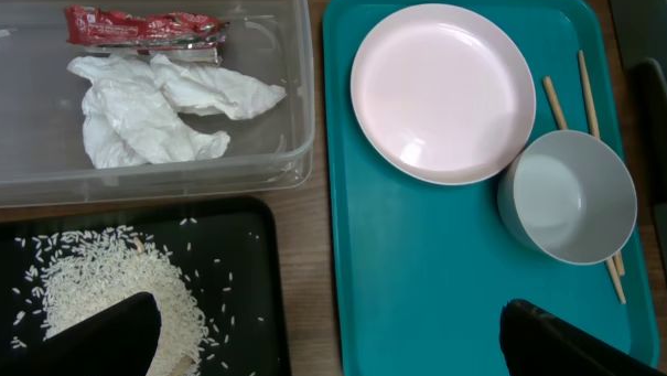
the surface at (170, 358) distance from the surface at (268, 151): 197 mm.
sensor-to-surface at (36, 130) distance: 318 mm.
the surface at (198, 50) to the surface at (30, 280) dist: 241 mm.
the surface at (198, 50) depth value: 301 mm.
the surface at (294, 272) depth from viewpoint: 327 mm.
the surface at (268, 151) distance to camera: 336 mm.
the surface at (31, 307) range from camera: 295 mm.
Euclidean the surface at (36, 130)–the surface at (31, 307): 153 mm.
